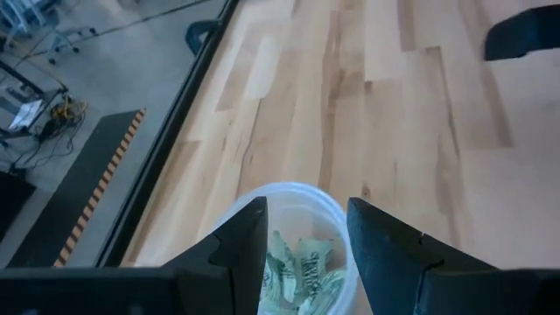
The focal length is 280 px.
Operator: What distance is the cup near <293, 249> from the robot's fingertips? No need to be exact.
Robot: About 0.16 m from the cup near <293, 249>.
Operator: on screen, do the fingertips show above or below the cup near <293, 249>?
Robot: The fingertips appear above the cup near <293, 249> in the image.
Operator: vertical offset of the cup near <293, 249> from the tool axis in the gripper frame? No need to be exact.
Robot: You'd move 0.11 m down.
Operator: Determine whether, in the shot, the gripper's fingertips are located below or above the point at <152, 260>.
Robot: In the shot, the gripper's fingertips are above the point at <152, 260>.
